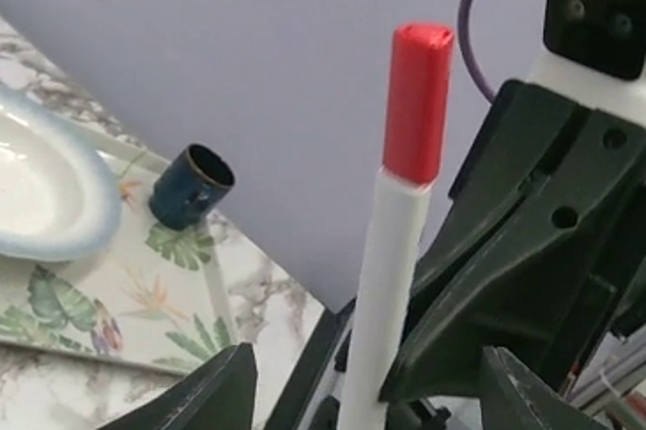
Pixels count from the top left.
<question>Which of these is tinier in real life, the blue cup at <197, 183> or the red cap at <420, 46>?</question>
<answer>the red cap</answer>
<question>Relative position in the image: is the blue cup at <197, 183> right or left of the red cap at <420, 46>?</question>
<answer>left</answer>
<question>Using the blue cup at <197, 183> as the baseline, is the red cap at <420, 46> closer to the camera or farther from it?</question>
<answer>closer</answer>
